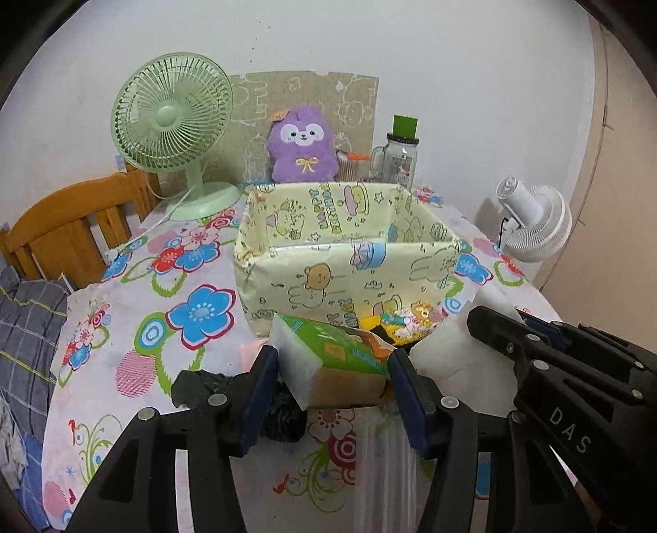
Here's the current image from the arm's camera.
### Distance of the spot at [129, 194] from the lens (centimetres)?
Approx. 45.7 cm.

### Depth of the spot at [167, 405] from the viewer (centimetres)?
Approx. 17.2 cm.

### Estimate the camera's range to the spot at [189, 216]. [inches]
Approx. 16.5 in.

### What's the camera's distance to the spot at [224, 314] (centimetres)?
Approx. 25.8 cm.

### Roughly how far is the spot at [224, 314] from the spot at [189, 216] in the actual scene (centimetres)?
Approx. 28.0 cm.

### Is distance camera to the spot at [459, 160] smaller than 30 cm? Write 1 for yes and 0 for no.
0

